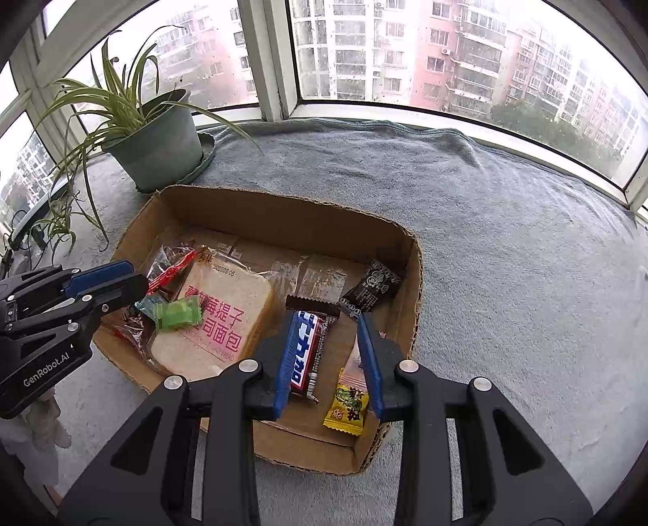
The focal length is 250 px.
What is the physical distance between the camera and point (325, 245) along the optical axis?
216 millimetres

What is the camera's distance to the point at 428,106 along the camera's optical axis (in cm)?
33.7

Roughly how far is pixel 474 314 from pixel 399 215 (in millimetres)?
128

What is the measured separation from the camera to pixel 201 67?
319 millimetres

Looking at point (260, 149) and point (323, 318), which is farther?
point (260, 149)

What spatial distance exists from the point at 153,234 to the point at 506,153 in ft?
1.719

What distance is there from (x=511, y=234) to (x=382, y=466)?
0.906 feet

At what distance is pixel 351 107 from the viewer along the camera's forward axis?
1.187 ft

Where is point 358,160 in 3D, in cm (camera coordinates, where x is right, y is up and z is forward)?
(4.4, 12.4, 30.8)

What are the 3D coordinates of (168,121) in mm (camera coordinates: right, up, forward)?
(-197, 169, 235)

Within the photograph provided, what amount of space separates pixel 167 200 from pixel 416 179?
291 millimetres

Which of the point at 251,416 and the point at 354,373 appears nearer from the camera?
the point at 251,416

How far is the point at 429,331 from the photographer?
19.1 centimetres

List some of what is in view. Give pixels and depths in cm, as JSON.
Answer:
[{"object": "bagged bread slice", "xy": [227, 308], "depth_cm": 16.7}, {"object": "green candy packet", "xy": [178, 318], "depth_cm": 16.4}, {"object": "black packet", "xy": [371, 291], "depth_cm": 19.6}, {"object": "yellow packet", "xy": [346, 401], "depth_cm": 15.4}, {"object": "chocolate bar", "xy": [306, 352], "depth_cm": 16.2}, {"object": "shallow cardboard box", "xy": [284, 211], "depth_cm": 20.0}]

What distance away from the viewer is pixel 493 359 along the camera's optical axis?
16.9 centimetres

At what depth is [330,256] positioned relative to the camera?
226 millimetres

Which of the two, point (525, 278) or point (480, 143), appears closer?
point (525, 278)

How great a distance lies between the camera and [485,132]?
1.058ft
